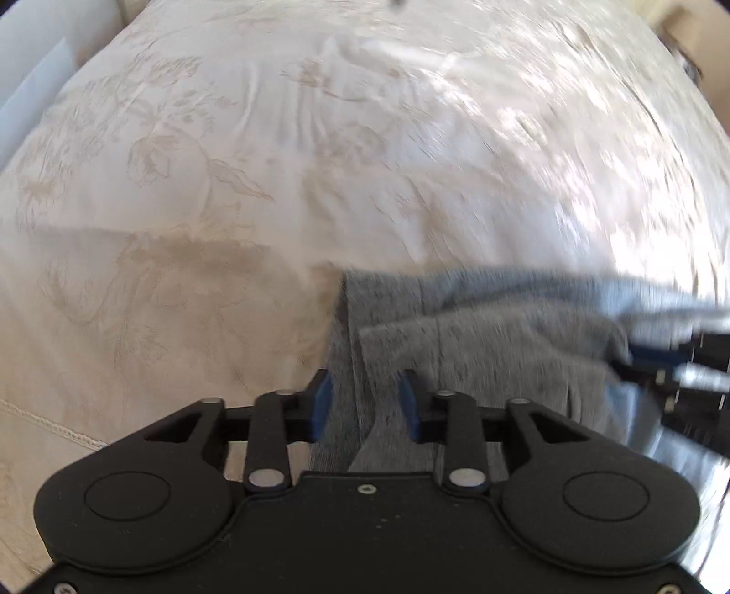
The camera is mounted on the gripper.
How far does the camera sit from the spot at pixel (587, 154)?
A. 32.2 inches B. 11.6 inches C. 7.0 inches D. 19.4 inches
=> B
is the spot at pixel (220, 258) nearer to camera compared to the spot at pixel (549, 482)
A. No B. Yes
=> A
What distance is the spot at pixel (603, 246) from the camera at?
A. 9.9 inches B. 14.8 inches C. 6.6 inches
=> A
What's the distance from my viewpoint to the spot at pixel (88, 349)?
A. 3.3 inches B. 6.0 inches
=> B
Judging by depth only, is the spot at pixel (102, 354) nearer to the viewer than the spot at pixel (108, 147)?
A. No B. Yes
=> B
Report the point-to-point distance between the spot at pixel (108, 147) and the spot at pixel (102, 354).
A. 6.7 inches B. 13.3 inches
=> A
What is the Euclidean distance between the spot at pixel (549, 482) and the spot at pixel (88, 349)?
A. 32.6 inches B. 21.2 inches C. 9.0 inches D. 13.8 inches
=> C
